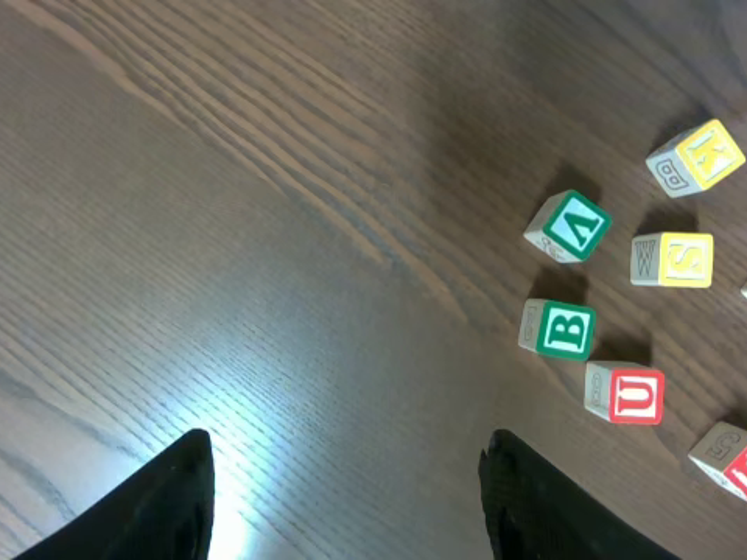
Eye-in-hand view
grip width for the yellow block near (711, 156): 1.1 inches.
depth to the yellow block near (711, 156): 11.0 inches.
